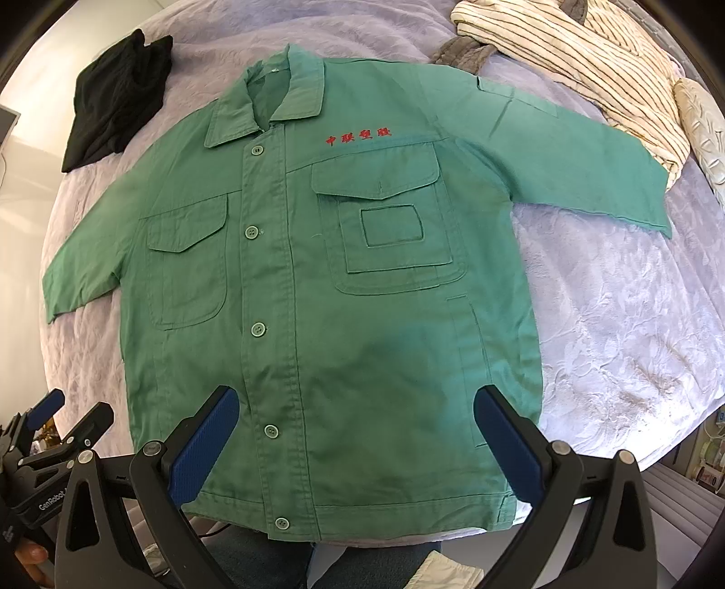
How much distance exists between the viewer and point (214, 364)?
26.5cm

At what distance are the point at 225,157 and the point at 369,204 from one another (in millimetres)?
199

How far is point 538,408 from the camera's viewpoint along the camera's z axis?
210 mm

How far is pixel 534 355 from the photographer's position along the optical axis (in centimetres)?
21.8

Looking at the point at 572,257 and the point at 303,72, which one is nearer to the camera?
the point at 572,257

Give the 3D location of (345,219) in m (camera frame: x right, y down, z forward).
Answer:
(-0.012, -0.086, 0.261)

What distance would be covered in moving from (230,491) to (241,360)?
0.156 m

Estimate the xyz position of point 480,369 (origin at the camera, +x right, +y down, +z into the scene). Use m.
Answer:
(0.108, 0.055, 0.225)

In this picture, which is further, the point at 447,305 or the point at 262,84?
the point at 262,84

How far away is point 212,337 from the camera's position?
26.7cm

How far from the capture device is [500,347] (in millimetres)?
224

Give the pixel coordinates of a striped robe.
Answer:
(580, 59)

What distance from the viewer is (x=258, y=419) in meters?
0.252

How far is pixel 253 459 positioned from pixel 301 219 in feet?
0.831

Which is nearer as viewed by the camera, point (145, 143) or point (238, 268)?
point (238, 268)

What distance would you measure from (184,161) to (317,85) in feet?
0.685

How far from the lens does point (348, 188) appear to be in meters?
0.261

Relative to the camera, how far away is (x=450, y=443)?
0.222m
